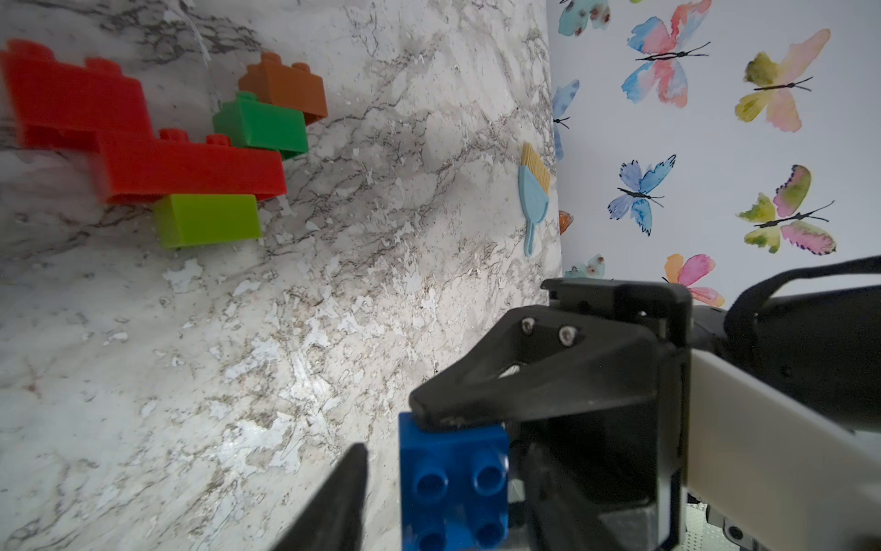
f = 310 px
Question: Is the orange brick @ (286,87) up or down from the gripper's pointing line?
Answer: up

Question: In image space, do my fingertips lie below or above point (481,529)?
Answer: above

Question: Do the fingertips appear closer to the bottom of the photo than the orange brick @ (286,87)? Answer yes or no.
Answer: yes

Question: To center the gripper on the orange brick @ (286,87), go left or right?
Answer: left

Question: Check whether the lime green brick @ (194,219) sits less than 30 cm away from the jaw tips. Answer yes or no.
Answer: yes

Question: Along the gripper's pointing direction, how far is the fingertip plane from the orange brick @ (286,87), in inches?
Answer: around 4.7 in

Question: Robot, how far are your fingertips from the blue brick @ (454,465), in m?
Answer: around 0.018 m

